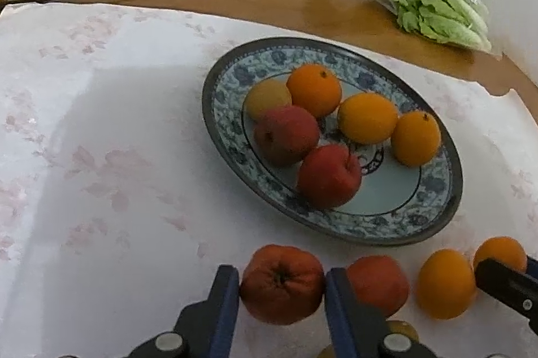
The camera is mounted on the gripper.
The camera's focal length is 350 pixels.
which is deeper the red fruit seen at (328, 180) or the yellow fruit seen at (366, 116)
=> yellow fruit
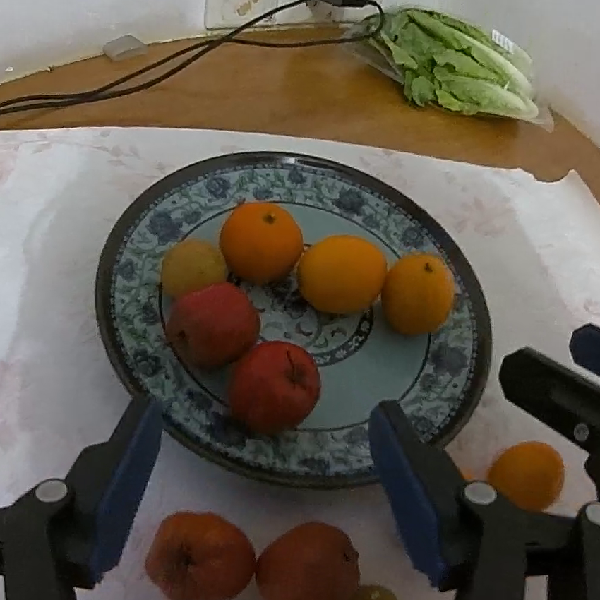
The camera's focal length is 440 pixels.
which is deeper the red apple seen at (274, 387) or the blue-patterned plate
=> blue-patterned plate
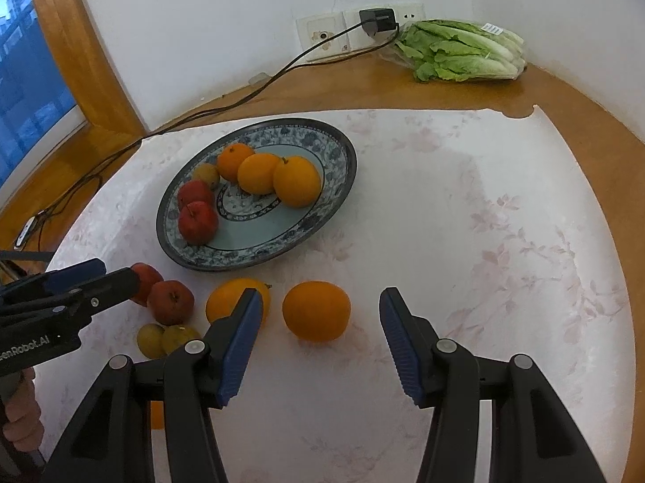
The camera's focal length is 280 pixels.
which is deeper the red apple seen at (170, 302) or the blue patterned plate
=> blue patterned plate
